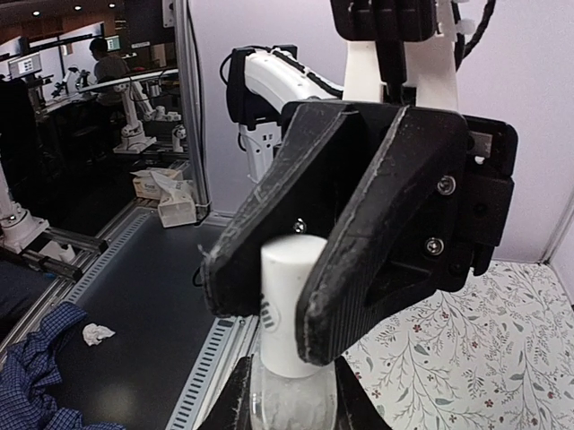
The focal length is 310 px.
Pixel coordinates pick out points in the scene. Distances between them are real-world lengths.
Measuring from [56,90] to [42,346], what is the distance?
3.59m

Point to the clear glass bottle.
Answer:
(289,408)

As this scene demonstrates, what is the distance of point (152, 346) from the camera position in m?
0.49

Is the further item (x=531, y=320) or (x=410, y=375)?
(x=531, y=320)

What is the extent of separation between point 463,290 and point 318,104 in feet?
2.17

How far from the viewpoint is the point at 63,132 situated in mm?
2586

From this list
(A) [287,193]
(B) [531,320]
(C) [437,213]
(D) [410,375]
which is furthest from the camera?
(B) [531,320]

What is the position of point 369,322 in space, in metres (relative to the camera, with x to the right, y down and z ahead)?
(0.019, 0.025, 0.066)

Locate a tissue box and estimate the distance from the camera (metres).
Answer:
(170, 202), 0.769 metres

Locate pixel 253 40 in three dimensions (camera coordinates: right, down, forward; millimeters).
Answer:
(-74, -366, 575)

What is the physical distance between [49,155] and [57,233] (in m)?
2.60

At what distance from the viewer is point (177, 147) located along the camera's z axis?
3.925 feet

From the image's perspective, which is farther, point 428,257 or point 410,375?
point 410,375

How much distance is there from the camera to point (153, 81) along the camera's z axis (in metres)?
0.81

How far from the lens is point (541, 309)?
0.52 metres

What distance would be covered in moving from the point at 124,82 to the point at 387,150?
0.95 metres

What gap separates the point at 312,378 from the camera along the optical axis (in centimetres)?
6.3

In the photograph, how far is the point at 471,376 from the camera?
1.394ft

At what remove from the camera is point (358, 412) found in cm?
6.2
